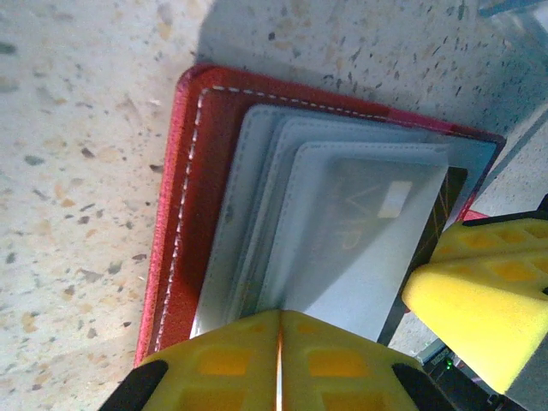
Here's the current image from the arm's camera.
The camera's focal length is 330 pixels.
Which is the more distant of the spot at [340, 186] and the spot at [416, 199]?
I think the spot at [416, 199].

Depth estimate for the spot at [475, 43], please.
I'd say 10.7 cm.

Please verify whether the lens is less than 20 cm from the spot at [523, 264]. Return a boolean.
True

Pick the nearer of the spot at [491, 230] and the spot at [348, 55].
It looks like the spot at [348, 55] is nearer.

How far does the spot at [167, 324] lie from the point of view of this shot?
Roughly 7.2 cm from the viewpoint.

